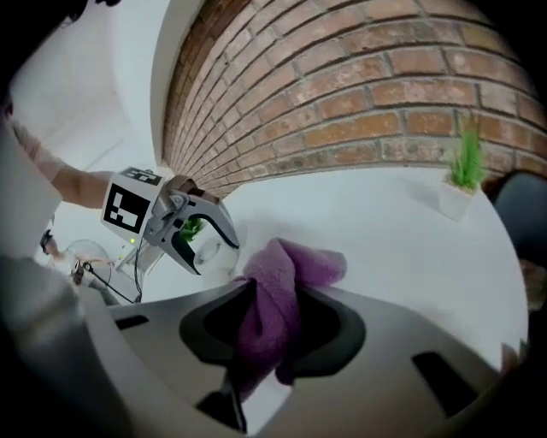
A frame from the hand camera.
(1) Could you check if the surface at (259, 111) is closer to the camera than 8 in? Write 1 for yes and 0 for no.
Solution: 0
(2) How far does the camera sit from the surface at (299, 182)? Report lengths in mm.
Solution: 366 mm
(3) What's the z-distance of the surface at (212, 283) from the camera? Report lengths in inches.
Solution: 7.5 in
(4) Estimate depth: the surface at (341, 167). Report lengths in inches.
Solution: 12.2 in
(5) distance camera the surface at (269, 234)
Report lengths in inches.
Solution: 9.3 in
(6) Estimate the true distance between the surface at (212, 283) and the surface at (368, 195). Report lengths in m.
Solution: 0.310 m
